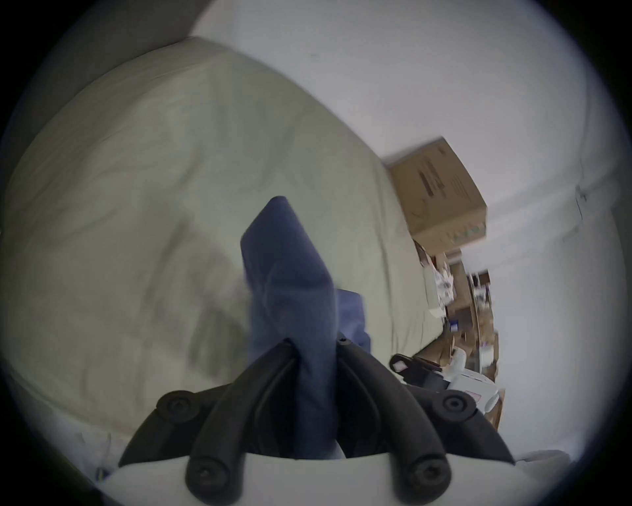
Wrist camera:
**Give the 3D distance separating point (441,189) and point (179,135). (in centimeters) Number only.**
122.1

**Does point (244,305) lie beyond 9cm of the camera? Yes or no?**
yes

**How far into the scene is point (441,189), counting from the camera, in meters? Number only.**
0.920

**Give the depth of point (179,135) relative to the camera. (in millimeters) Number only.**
188

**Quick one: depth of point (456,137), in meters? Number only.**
0.920

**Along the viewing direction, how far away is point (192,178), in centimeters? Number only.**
19.4

